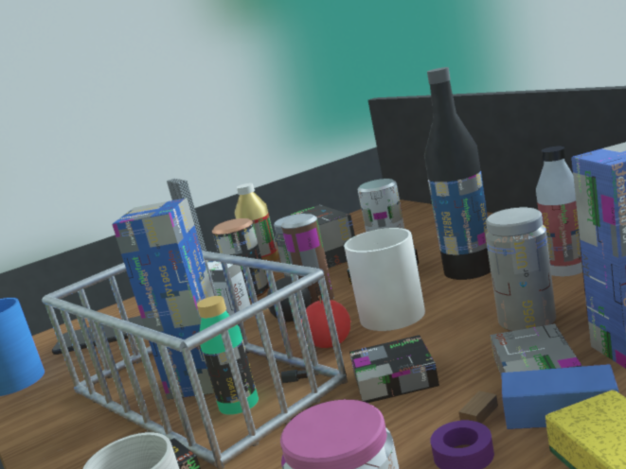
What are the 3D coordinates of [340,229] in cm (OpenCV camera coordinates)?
(4.7, -0.9, 119.5)

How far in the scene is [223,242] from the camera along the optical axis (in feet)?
3.64

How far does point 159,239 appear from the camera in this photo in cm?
80.0

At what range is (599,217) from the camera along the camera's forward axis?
2.240 feet

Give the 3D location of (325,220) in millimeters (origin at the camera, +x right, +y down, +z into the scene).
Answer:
(21, -23, 1193)

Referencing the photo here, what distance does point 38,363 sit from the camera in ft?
3.34

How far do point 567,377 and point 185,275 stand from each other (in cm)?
42.6

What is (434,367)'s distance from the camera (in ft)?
2.46

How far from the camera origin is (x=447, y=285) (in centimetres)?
101.8

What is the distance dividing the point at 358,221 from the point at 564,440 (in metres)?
0.89

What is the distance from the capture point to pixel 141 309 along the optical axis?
0.83m

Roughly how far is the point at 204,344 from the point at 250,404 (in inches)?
3.54

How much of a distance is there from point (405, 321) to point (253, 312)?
27.8 centimetres

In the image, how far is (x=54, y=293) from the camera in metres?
0.90

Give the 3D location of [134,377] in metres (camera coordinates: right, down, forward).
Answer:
(-0.197, 0.159, 0.781)

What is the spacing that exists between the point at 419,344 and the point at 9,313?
0.57 meters

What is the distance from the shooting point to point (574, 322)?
826mm
